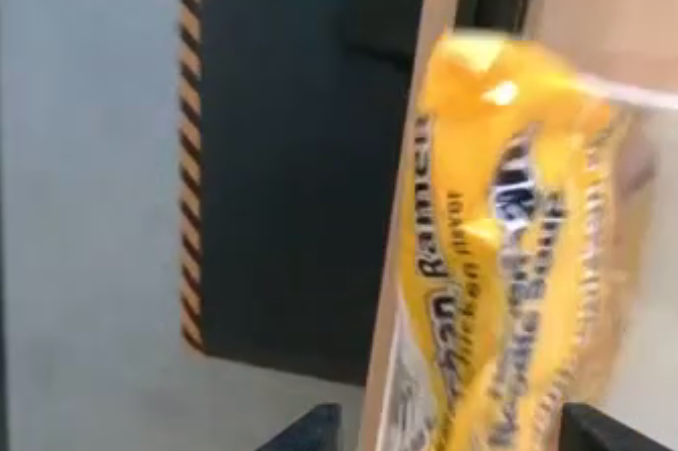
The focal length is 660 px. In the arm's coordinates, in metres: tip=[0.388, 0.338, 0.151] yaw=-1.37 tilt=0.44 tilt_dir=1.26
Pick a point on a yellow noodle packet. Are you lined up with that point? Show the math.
Yellow noodle packet: at (494, 290)
Spot straight below the gripper: (502, 376)
Offset right in the picture ≈ -0.002 m
Offset up in the picture ≈ 0.019 m
Picture right, in the arm's axes = (cos(yaw), sin(yaw)) = (cos(-1.37), sin(-1.37)) = (0.199, -0.980)
Picture up, in the arm's axes = (-sin(yaw), cos(yaw)) = (0.980, 0.199)
Move = offset right × picture right + offset up × picture up = -0.002 × (0.199, -0.980) + 0.019 × (0.980, 0.199) = (0.018, 0.006) m
Goal = tip + move = (0.388, 0.338) + (0.018, 0.006) = (0.406, 0.344) m
Distance to move = √(0.018² + 0.006²) = 0.019 m
Lined up (within 0.02 m)? 0.019 < 0.02, so yes
